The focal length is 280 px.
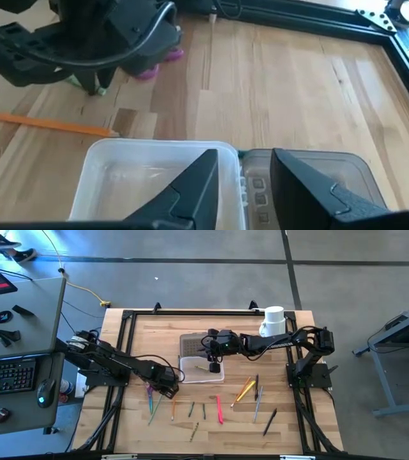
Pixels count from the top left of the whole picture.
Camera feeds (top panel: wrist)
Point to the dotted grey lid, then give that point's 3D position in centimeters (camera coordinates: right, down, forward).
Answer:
(354,176), at (15.4, 6.3, 28.5)

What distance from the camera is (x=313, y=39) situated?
46.8cm

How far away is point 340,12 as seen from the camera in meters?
0.501

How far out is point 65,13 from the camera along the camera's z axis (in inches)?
9.05

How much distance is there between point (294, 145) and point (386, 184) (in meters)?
0.109

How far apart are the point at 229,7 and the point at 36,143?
13.52 inches

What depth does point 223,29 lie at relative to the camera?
17.69 inches

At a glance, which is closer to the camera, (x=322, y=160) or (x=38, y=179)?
(x=38, y=179)

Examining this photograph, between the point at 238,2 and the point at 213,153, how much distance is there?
42.3 centimetres

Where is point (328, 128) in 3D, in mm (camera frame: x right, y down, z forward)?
(156, 16, 347)

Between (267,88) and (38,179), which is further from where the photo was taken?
(267,88)

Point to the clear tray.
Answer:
(143, 182)

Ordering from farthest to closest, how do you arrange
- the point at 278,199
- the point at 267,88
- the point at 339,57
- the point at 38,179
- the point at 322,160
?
the point at 339,57, the point at 267,88, the point at 322,160, the point at 38,179, the point at 278,199

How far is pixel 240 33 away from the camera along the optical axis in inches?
17.60

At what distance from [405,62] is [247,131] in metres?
0.304

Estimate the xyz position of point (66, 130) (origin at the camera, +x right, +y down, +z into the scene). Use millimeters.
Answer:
(-139, 15, 293)

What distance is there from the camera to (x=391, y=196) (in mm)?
297

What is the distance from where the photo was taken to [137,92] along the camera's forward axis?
0.340 m

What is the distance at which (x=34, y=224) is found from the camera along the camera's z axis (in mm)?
37
